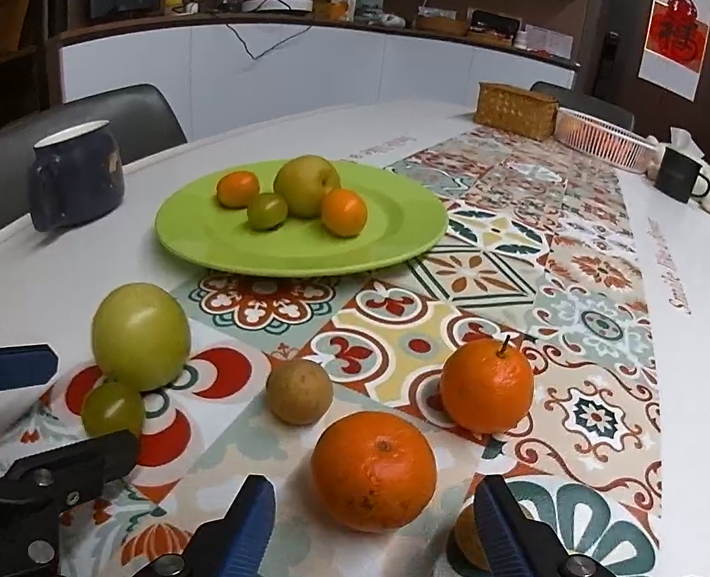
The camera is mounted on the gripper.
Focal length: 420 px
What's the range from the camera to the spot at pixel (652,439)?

Around 168 millimetres.

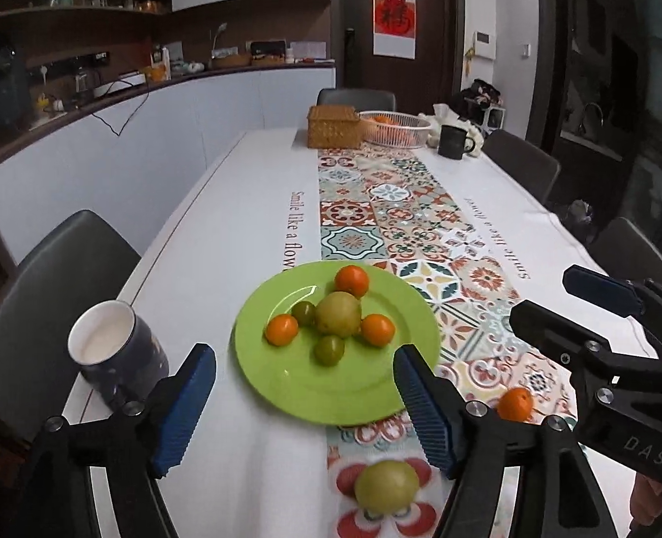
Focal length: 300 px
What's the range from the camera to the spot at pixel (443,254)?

Around 458 millimetres.

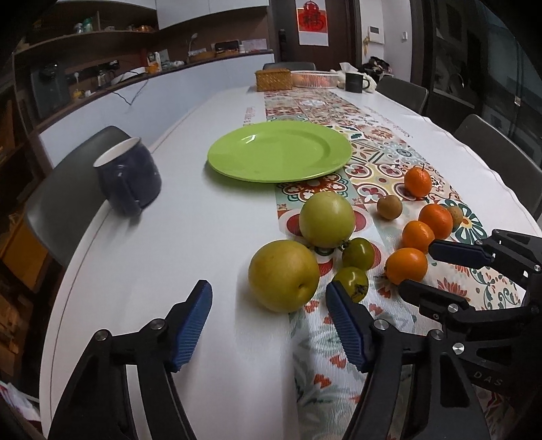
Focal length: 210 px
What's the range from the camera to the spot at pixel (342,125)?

Around 400 millimetres.

